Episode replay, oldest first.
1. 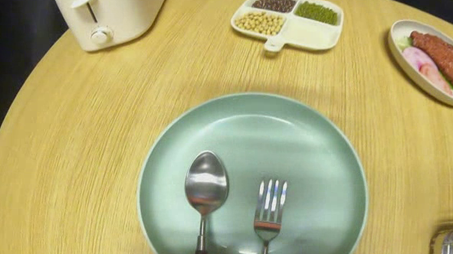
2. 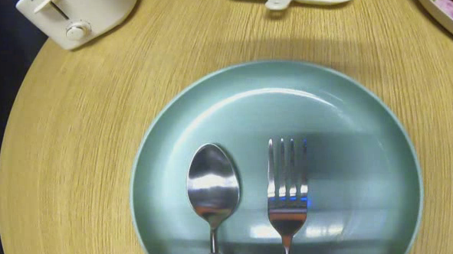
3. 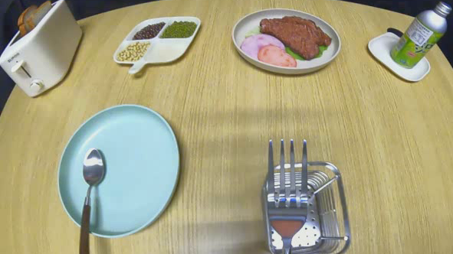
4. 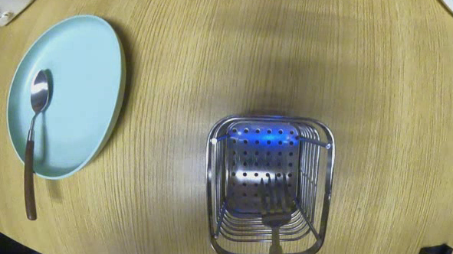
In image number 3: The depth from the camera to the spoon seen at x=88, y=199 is 307 mm.
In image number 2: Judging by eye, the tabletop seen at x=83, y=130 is 251 mm from the camera.
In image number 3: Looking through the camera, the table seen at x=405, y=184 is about 299 mm away.
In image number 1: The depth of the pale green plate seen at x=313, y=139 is 247 mm.
